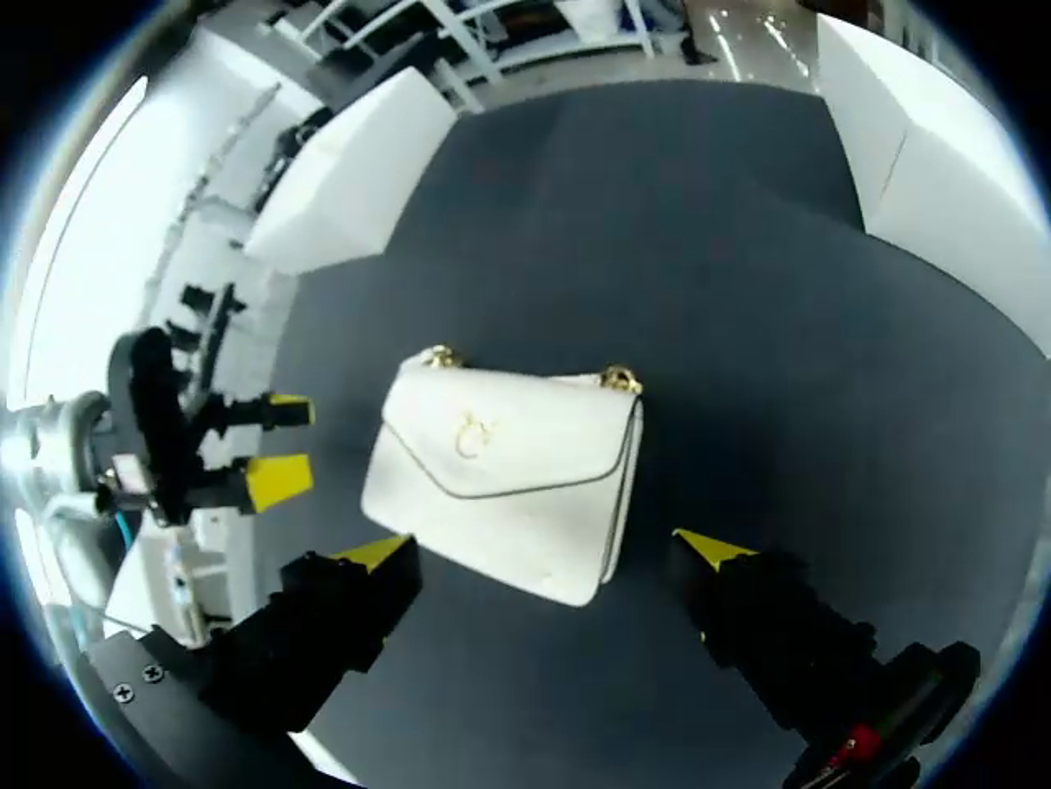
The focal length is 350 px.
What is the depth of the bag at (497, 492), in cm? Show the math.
True size ~ 13.4 cm
Opposite edges: (479, 572), (526, 375)
Size in pixels = sqrt((526 - 479)**2 + (572 - 375)**2) = 203 px
Distance from the camera = focal length * true size / size in pixels = 350 * 13.4 / 203 = 23.1 cm
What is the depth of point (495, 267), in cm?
32.7
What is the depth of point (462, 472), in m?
0.227
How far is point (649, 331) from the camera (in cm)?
25.3
